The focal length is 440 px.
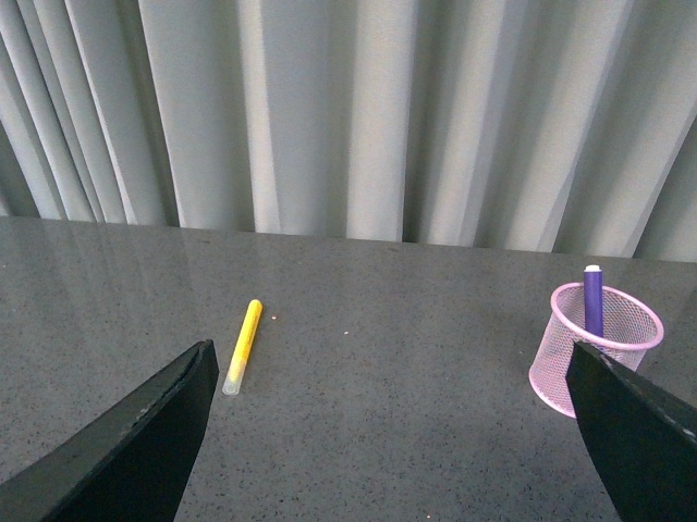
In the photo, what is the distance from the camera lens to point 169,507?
8.1 cm

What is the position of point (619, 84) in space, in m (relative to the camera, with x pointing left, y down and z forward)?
(-0.355, -0.241, 0.564)

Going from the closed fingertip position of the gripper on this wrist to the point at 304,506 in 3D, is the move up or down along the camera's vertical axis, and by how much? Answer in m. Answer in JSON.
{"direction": "down", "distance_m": 0.153}

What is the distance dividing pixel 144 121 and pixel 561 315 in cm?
60.5

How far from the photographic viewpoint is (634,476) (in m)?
0.08

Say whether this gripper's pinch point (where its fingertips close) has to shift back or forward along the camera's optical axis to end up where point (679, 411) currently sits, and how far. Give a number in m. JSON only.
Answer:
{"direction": "back", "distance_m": 0.026}

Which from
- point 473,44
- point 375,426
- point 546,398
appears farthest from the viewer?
point 473,44

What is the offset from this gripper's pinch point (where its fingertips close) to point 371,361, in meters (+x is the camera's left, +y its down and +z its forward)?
(-0.015, 0.076, 0.348)

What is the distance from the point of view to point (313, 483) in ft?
1.09

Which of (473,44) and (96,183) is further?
(96,183)

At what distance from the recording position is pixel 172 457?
0.08 meters

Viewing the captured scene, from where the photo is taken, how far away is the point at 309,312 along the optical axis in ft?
1.70

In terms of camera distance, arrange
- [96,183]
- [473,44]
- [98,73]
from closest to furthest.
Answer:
[473,44] → [98,73] → [96,183]

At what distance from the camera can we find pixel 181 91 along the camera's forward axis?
1.873ft

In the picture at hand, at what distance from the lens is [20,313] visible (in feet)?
1.63

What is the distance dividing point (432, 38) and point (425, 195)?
213mm

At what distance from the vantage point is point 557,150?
0.59 m

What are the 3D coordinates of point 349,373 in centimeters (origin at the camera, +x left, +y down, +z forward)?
(-0.1, 10.6, 43.3)

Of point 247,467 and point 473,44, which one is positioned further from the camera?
point 473,44

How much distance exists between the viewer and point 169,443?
0.259 feet

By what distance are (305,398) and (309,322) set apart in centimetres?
11.4

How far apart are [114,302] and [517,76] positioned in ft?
1.91

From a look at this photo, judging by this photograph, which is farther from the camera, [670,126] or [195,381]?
[670,126]

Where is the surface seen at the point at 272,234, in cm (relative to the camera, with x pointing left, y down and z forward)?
(12.1, -5.3, 69.3)

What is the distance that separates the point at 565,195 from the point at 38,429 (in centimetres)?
67.3

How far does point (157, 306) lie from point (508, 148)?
51.7cm

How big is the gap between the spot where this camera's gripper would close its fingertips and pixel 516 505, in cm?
29.6
